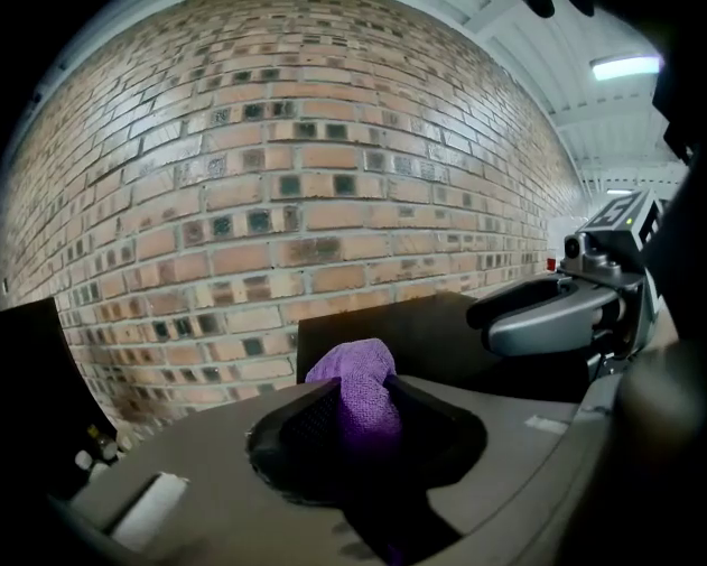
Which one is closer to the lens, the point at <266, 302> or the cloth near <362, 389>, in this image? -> The cloth near <362, 389> is the nearer one.
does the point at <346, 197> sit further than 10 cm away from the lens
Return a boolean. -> True
